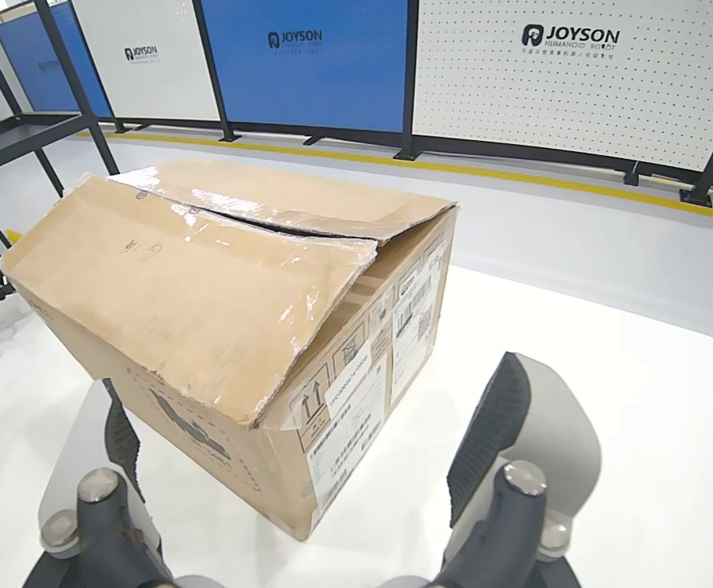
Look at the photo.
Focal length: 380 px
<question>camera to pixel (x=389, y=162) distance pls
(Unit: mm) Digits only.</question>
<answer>2447</answer>
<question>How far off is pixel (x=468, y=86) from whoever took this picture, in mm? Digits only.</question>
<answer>2214</answer>
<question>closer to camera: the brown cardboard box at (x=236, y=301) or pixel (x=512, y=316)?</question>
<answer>brown cardboard box at (x=236, y=301)</answer>
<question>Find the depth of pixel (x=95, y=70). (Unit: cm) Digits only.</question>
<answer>319.4</answer>
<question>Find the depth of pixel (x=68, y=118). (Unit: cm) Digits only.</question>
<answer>83.4</answer>
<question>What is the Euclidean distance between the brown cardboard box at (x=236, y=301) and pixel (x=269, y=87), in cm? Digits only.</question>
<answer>292.5</answer>
